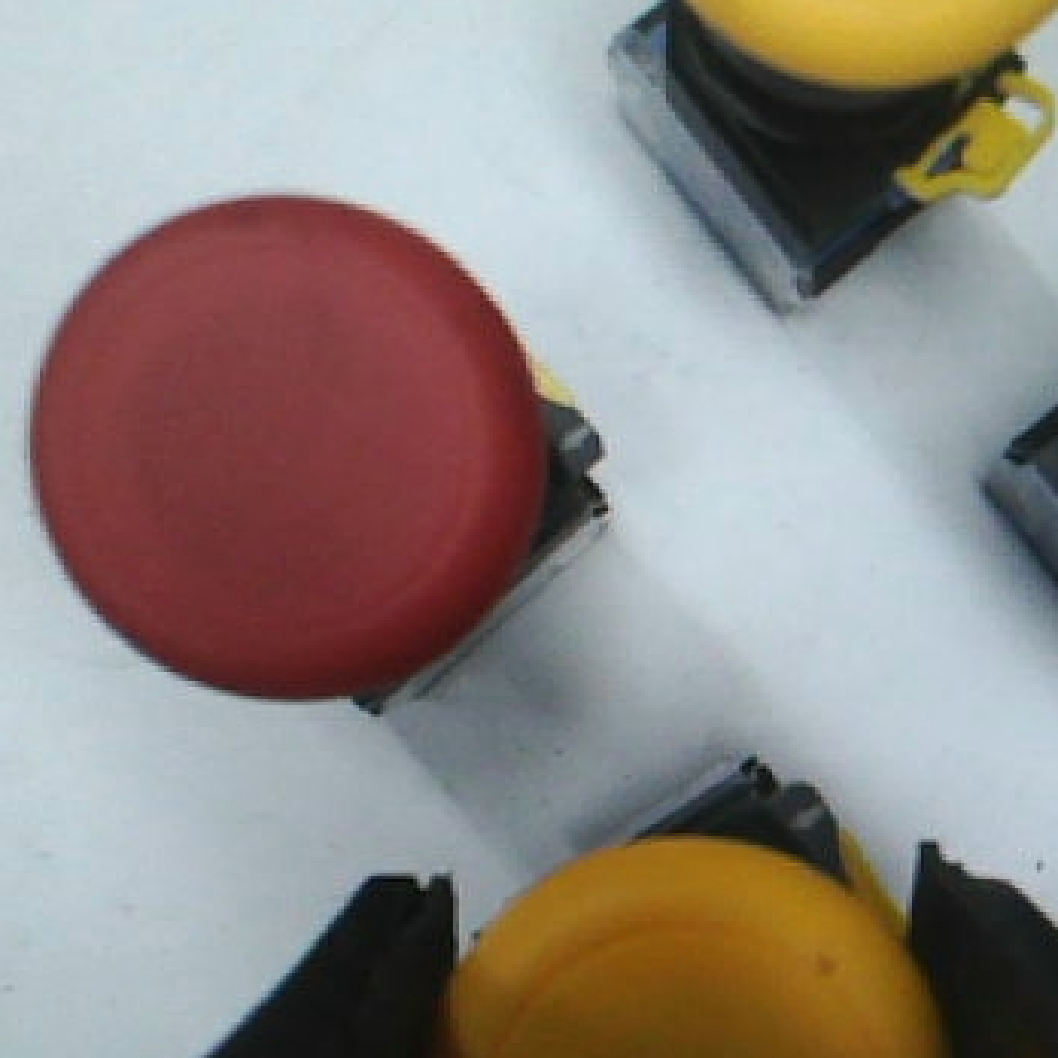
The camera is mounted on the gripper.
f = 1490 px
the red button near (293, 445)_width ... 1.5 in
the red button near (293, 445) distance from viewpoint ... 4.3 in
